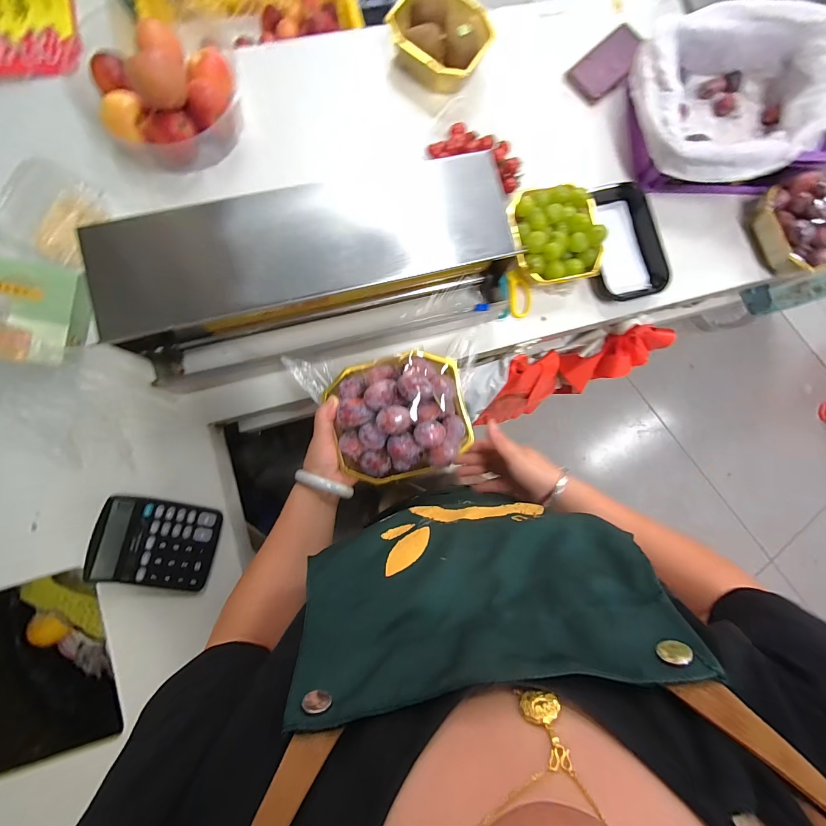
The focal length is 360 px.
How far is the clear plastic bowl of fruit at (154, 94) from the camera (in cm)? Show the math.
Opposite edges: (89, 79), (236, 79)
True size across the line of sight ≈ 21.7 cm
Apparent size = 236 - 89 = 147 px
Depth = focal length × true size / apparent size = 360 × 21.7 / 147 = 53.1 cm
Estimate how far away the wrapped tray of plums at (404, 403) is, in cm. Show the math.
Opposite edges: (335, 435), (464, 401)
True size across the line of sight ≈ 14.9 cm
Apparent size = √((464 - 335)² + (435 - 401)²) = 133 px
Depth = focal length × true size / apparent size = 360 × 14.9 / 133 = 40.3 cm
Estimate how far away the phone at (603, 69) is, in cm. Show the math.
Opposite edges: (577, 93), (639, 36)
True size across the line of sight ≈ 15.4 cm
Apparent size = √((639 - 577)² + (93 - 36)²) = 84 px
Depth = focal length × true size / apparent size = 360 × 15.4 / 84 = 66.0 cm
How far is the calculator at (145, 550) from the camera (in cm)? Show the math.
Opposite edges: (89, 544), (217, 544)
True size across the line of sight ≈ 18.3 cm
Apparent size = 217 - 89 = 128 px
Depth = focal length × true size / apparent size = 360 × 18.3 / 128 = 51.5 cm
